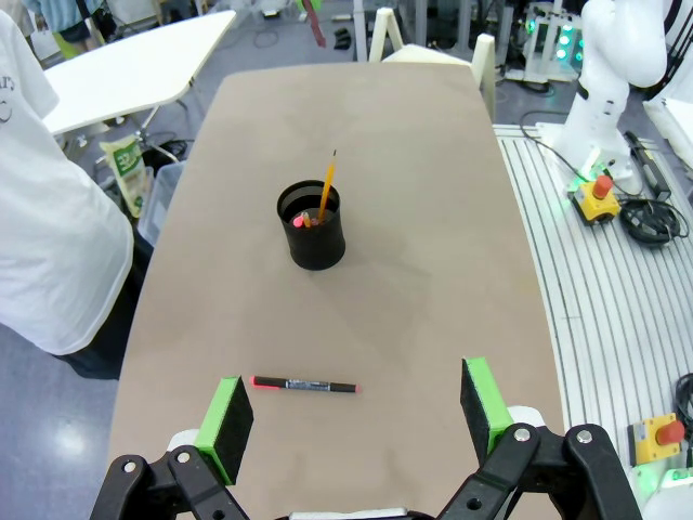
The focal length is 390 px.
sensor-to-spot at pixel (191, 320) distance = 53.1cm.
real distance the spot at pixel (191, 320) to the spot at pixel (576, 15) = 307.4cm.
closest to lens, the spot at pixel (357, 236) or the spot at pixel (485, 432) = The spot at pixel (485, 432).
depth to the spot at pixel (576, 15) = 207.0cm.
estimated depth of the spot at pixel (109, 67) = 104.7cm.
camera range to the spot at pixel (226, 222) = 62.2cm.
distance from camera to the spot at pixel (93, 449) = 128.4cm.
